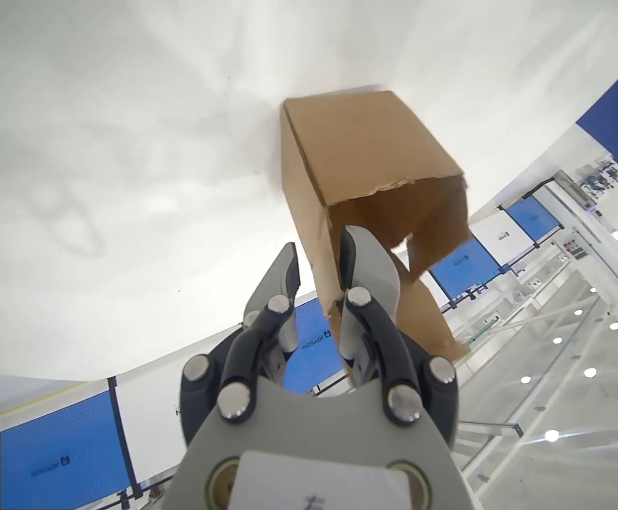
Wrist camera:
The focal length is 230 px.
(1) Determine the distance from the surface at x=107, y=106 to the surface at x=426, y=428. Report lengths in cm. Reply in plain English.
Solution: As the crow flies, the surface at x=107, y=106 to the surface at x=426, y=428 is 15.5 cm.
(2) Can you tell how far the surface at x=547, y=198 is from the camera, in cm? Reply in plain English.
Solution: The surface at x=547, y=198 has a depth from the camera of 463.6 cm.
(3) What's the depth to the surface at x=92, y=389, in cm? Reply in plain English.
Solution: Measured from the camera, the surface at x=92, y=389 is 219.4 cm away.
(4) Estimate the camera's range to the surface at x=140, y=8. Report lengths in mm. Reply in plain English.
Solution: From the viewpoint of this photo, the surface at x=140, y=8 is 68 mm away.
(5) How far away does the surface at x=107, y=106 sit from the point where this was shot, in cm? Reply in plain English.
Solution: The surface at x=107, y=106 has a depth from the camera of 8.6 cm.
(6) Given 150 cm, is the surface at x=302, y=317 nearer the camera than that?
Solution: No
